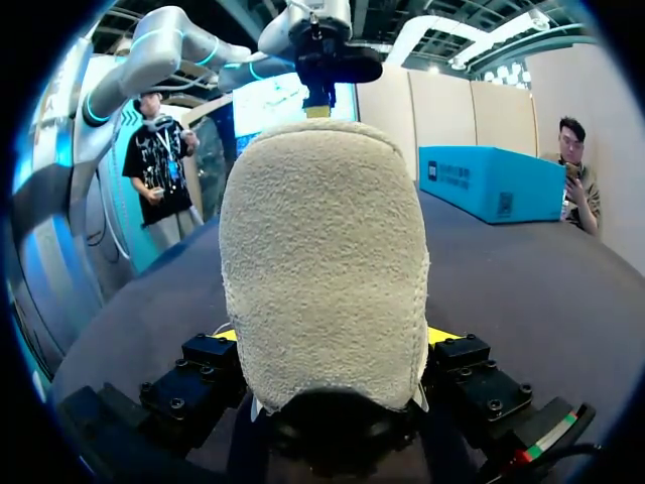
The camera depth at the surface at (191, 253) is 0.314 meters.
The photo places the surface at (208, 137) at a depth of 1.842 meters.
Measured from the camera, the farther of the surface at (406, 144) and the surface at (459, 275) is the surface at (406, 144).
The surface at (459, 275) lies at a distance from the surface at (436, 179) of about 0.404 meters.
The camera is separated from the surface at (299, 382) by 0.048 meters.
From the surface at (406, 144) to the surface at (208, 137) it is 2.166 meters.
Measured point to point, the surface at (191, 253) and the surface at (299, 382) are 0.364 meters apart.
